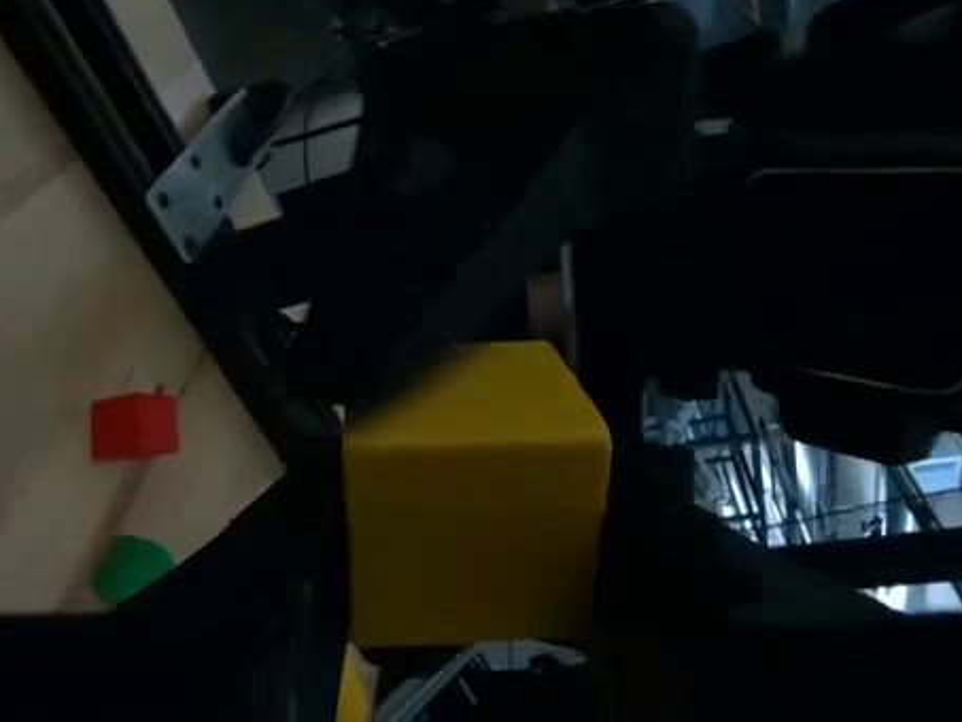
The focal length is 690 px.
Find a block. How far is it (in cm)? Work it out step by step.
Position in the image: (476, 466)
Endpoints: (347, 500), (606, 487)
Size in the image = sqrt((606 - 347)^2 + (500 - 487)^2) = 259 px
Actual size: about 3.0 cm
Depth = focal length * actual size / size in the image = 690 * 3.0 / 259 = 8.0 cm
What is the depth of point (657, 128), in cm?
11.4
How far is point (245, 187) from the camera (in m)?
0.517
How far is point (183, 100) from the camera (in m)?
0.474
